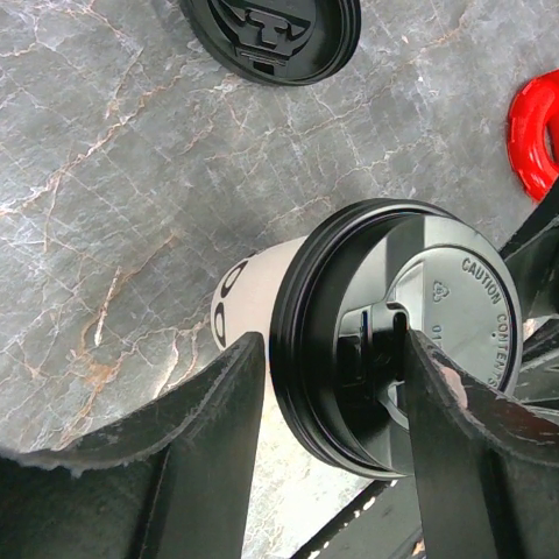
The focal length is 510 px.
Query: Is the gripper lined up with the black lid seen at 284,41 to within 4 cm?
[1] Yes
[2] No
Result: [1]
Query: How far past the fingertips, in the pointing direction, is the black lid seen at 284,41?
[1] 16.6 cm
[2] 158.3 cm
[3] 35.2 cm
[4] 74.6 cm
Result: [1]
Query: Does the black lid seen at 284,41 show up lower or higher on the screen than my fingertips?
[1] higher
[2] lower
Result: [1]
